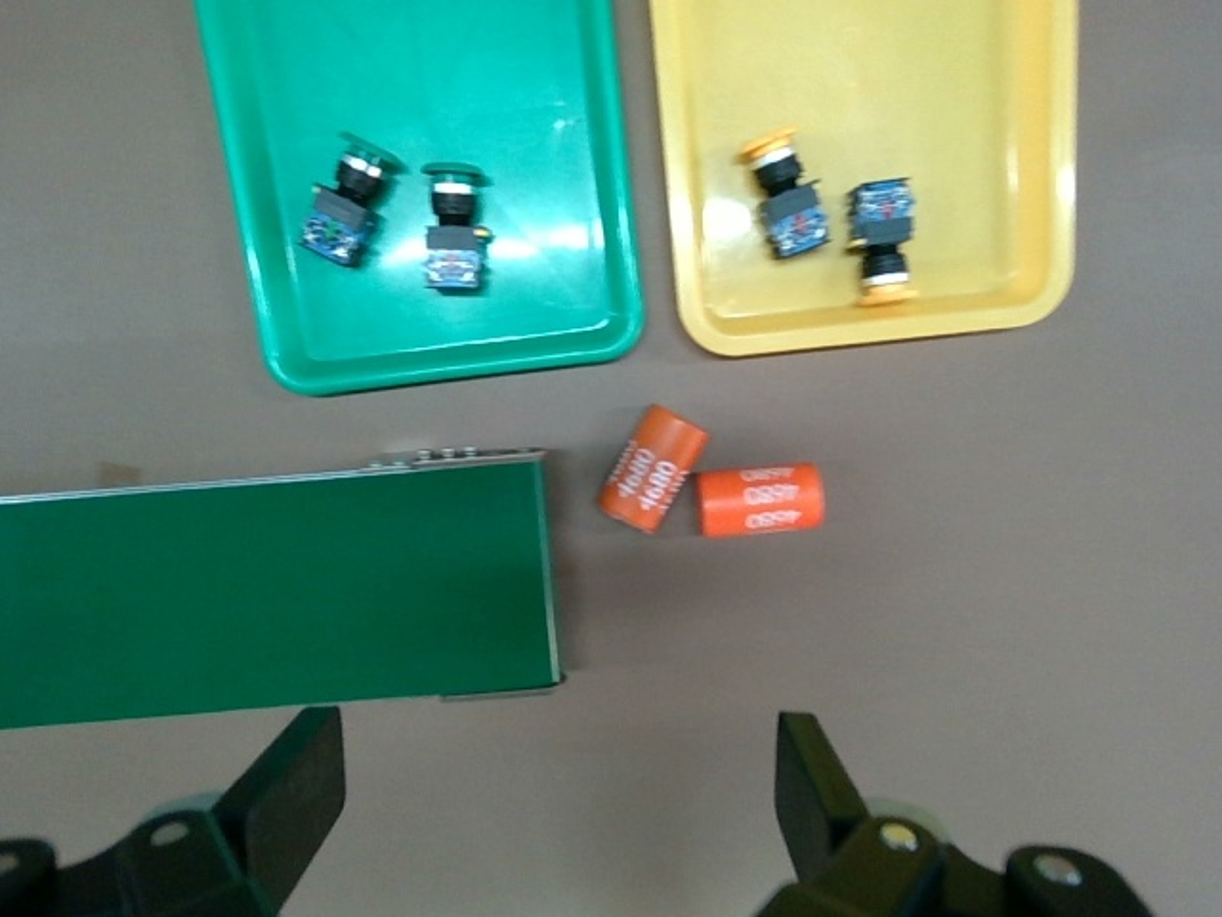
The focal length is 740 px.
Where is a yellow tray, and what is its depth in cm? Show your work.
Pixel: (944, 94)
Opposite edges: (667, 177), (1074, 177)
Size in the image = 1074 - 667 = 407 px
Actual size ≈ 26.9 cm
Depth = focal length * actual size / size in the image = 740 * 26.9 / 407 = 48.9 cm
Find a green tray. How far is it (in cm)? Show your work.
Pixel: (503, 86)
Opposite edges: (235, 200), (625, 160)
Size in the image = sqrt((625 - 235)^2 + (200 - 160)^2) = 392 px
Actual size ≈ 25.0 cm
Depth = focal length * actual size / size in the image = 740 * 25.0 / 392 = 47.2 cm
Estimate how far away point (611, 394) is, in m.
0.523
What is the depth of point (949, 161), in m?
0.499
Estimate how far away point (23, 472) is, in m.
0.517
